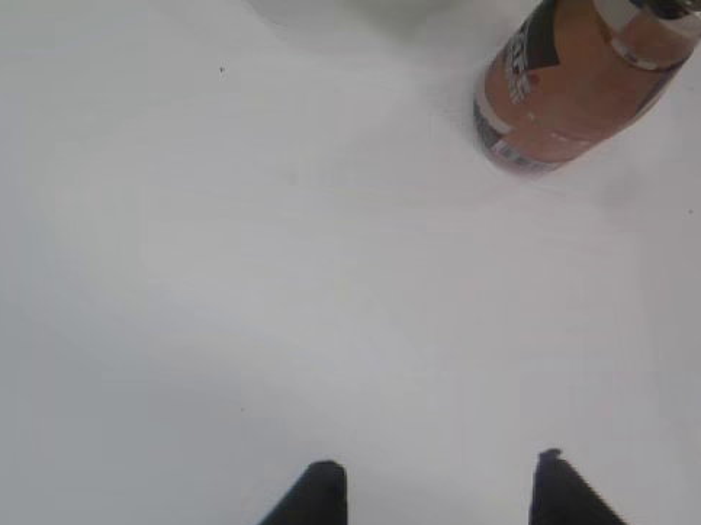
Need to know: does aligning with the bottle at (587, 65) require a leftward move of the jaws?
no
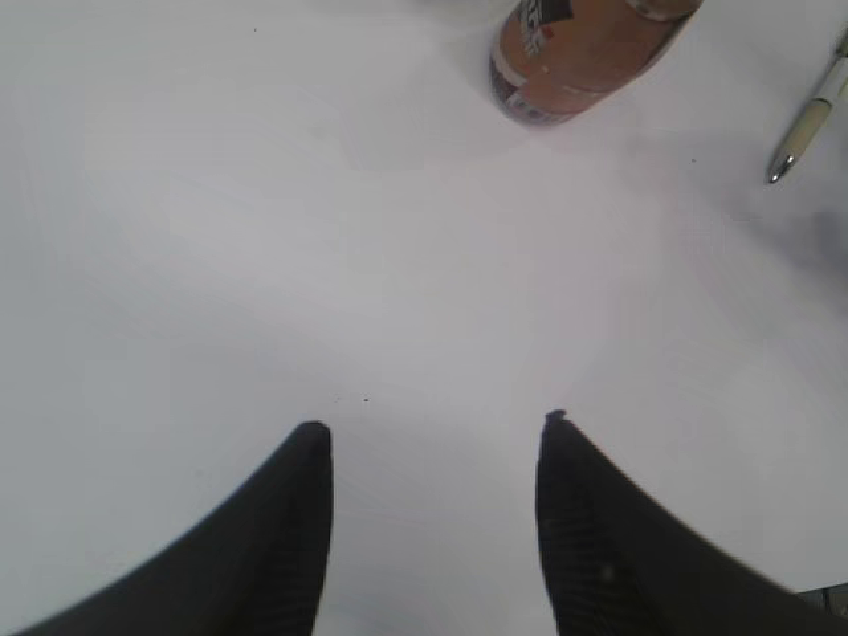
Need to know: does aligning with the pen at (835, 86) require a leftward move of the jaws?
no
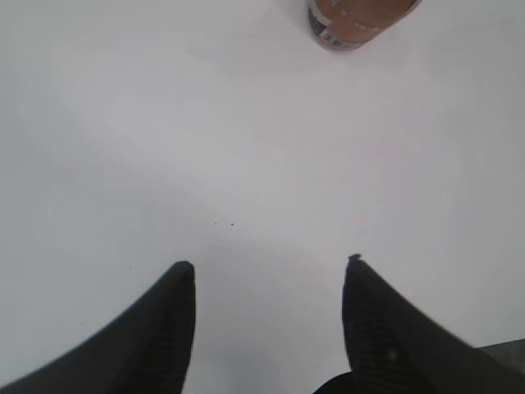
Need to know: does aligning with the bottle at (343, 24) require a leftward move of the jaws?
no
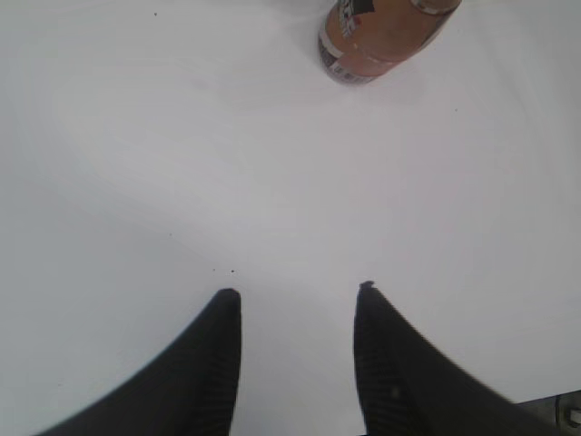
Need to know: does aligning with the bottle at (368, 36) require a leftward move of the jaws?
no
